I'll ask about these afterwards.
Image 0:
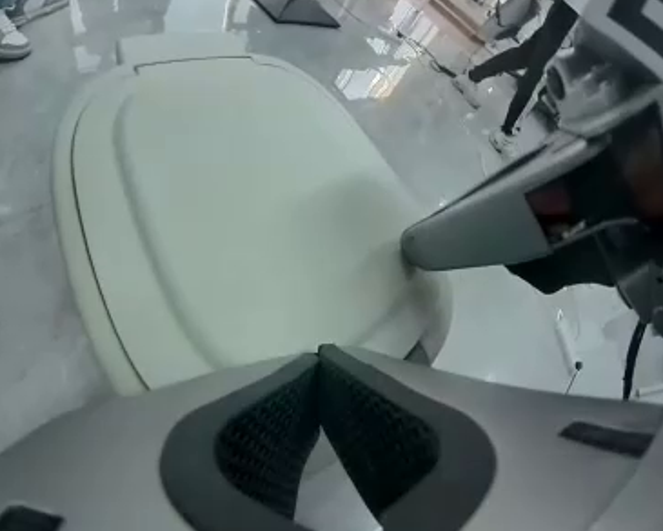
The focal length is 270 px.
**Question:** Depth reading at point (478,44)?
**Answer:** About 2595 millimeters

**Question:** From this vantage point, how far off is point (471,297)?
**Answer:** About 775 millimeters

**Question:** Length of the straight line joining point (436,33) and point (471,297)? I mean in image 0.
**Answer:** About 2409 millimeters

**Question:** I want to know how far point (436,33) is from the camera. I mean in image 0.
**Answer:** About 1816 millimeters

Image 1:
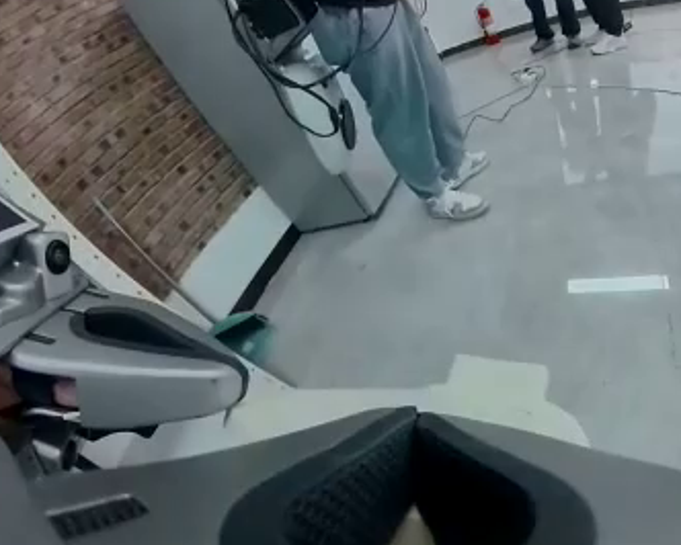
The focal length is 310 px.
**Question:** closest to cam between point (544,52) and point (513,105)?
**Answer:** Point (513,105)

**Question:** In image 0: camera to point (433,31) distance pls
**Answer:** About 1777 millimeters

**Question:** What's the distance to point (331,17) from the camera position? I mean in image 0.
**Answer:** About 1006 millimeters

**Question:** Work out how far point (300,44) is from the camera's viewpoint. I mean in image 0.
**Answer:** About 850 millimeters

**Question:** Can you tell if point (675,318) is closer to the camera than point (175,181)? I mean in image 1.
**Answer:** Yes

